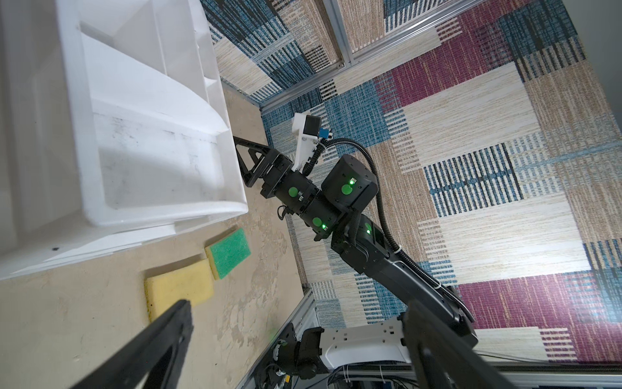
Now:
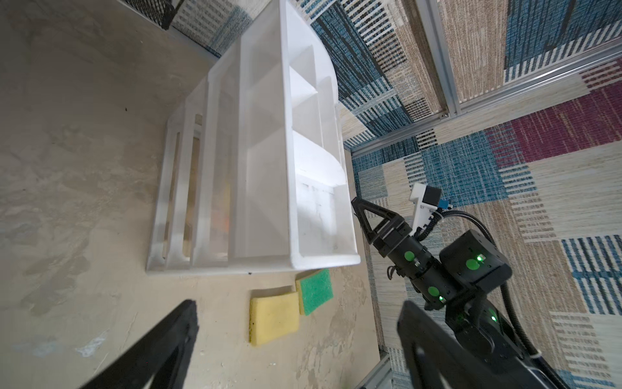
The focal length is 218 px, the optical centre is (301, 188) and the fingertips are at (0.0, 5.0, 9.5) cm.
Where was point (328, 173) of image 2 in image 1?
[200, 116]
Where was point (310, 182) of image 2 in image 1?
[178, 129]
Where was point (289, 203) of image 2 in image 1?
[76, 135]
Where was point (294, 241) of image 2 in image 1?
[90, 189]
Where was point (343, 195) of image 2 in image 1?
[227, 143]
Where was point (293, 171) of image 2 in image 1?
[84, 90]
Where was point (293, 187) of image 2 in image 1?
[83, 112]
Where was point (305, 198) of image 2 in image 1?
[171, 148]
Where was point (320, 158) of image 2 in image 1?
[172, 92]
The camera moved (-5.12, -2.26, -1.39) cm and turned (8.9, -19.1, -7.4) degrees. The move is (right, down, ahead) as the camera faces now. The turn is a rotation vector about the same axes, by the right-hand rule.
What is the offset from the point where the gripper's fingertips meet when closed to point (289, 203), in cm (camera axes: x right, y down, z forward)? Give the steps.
Match in image 1: (76, 135)
Lens distortion: small
With the camera's turn undone = (76, 135) rotated by (-8.9, 19.1, 7.4) degrees = (199, 160)
Shift in x = 199 − 289 = -90 px
Pixels from centre = 199 − 301 = -102 px
Depth = (focal length × move right − pixels from centre × move ahead) ÷ shift = (218 × (-5.12) − (-102) × (-1.39)) ÷ (-90) = (-1116.16 − 141.78) ÷ (-90) = -1257.94 ÷ (-90) = 14.0 cm
Right of the camera ≈ -0.7 cm
Down from the camera ≈ 0.8 cm
Offset = (right, down, depth) − fingertips = (-0.7, 0.8, 14.0) − (0.0, 5.0, 9.5) = (-0.7, -4.2, 4.5) cm
If I closed now, would that point be between the fingertips? no
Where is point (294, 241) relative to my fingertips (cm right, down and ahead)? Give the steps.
Match in image 1: (90, 189)
Lens distortion: small
With the camera's turn undone = (90, 189) rotated by (-8.9, 19.1, 7.4) degrees = (198, 202)
Shift in x = 198 − 294 = -96 px
Pixels from centre = 198 − 301 = -103 px
Depth = (focal length × move right − pixels from centre × move ahead) ÷ shift = (218 × (-5.12) − (-103) × (-1.39)) ÷ (-96) = (-1116.16 − 143.17) ÷ (-96) = -1259.33 ÷ (-96) = 13.1 cm
Right of the camera ≈ -0.4 cm
Down from the camera ≈ 3.0 cm
Offset = (right, down, depth) − fingertips = (-0.4, 3.0, 13.1) − (0.0, 5.0, 9.5) = (-0.4, -2.0, 3.6) cm
If I closed now, would that point be between the fingertips? no
